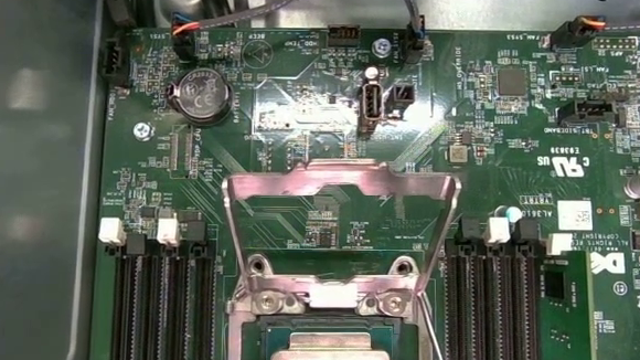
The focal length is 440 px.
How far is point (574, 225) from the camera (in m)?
0.167
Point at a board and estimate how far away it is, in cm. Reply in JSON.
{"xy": [295, 84], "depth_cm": 17.5}
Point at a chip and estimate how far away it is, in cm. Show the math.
Pixel: (510, 78)
Endpoints: (498, 82), (526, 82)
Size in the image = 526 - 498 = 28 px
Real size ≈ 1.2 cm
Depth = focal length × real size / size in the image = 440 × 1.2 / 28 = 18.9 cm
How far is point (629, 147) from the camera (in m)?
0.170
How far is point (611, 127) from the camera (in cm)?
17.1
